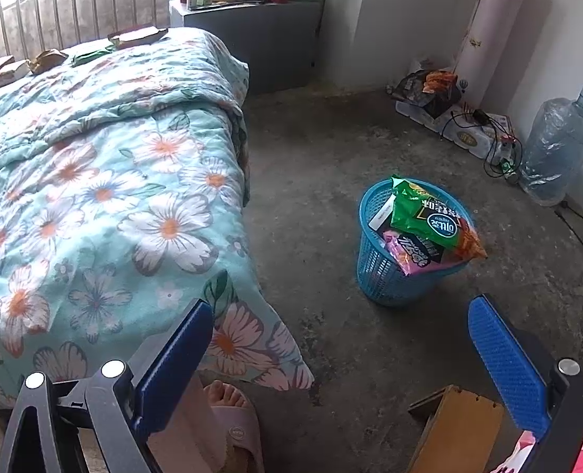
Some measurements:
**Question:** What is the depth value of the slipper at (232,412)?
**Answer:** 538 millimeters

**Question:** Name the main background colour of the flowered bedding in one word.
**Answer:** Blue

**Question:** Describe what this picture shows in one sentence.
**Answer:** A gripper's view of a room shows a bed with floral bedding, a basket holding colourful wrappers on a dark floor, a person's foot in a slipper, and a large clear plastic bottle by the wall.

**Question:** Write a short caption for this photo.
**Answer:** Bedroom floor with a wastebasket beside a bed

